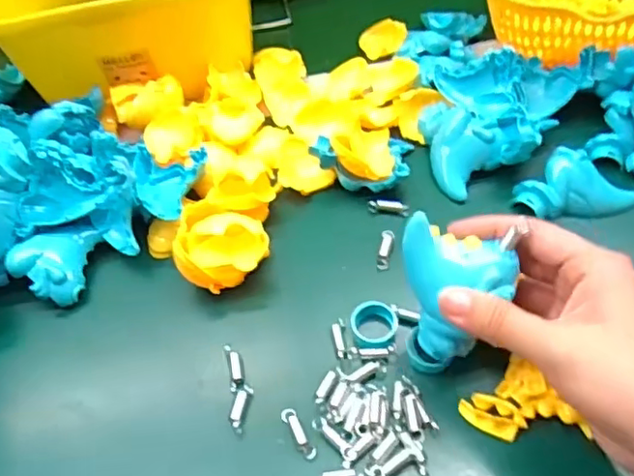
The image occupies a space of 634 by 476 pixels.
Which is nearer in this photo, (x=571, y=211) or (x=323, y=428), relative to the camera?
(x=323, y=428)

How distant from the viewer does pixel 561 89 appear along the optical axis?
0.440 meters

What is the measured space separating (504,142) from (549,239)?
14.1 cm

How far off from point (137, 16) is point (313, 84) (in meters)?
0.154

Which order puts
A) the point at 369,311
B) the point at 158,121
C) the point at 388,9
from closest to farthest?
the point at 369,311 → the point at 158,121 → the point at 388,9

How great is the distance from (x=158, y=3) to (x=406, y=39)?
8.06 inches

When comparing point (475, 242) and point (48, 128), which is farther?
point (48, 128)

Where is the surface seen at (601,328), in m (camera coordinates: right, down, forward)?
(0.118, 0.038, 0.247)

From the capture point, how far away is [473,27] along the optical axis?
528 millimetres

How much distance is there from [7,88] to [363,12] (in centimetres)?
35.8

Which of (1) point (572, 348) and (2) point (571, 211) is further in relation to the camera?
(2) point (571, 211)

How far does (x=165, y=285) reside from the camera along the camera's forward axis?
1.276 feet

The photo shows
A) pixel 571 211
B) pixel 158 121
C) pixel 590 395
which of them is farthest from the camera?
pixel 158 121

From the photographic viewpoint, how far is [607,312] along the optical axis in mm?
252

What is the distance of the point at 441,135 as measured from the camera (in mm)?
414

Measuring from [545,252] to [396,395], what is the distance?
10.7cm

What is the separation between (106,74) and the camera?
45.5cm

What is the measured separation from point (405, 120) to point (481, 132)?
6.3 centimetres

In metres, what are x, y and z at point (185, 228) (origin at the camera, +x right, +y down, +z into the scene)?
(-0.081, -0.006, 0.364)

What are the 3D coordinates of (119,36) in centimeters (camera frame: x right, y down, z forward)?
(-16.0, -16.3, 48.0)

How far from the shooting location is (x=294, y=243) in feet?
1.322

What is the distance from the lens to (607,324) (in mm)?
248

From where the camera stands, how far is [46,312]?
0.372 metres
